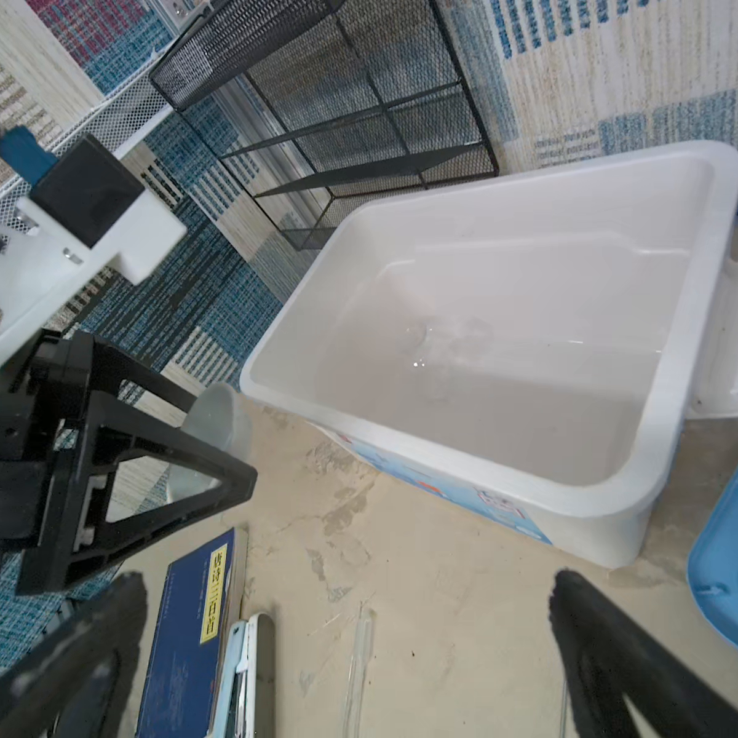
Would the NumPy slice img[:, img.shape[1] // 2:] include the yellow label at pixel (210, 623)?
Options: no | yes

no

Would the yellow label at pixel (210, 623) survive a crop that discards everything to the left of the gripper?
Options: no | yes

no

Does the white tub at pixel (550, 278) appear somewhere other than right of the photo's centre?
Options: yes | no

no

